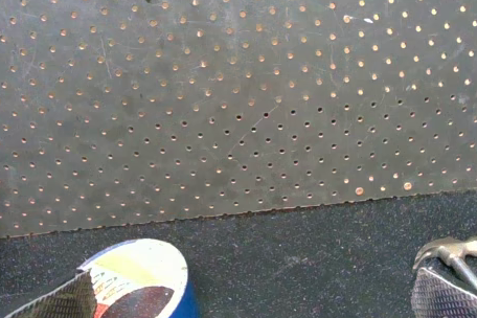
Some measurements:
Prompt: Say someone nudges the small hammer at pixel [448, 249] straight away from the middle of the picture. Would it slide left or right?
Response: right

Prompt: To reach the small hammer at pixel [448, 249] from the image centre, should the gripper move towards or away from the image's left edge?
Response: away from

